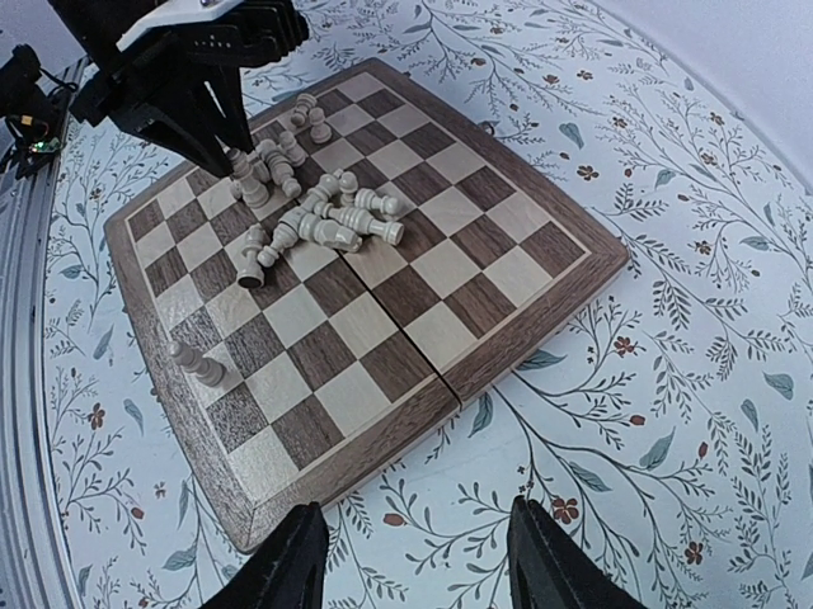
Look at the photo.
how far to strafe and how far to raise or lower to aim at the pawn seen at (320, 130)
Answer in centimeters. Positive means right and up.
(-6.5, 7.5)

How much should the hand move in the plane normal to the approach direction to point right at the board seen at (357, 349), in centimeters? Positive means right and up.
(-2.8, -3.5)

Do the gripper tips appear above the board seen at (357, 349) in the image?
no

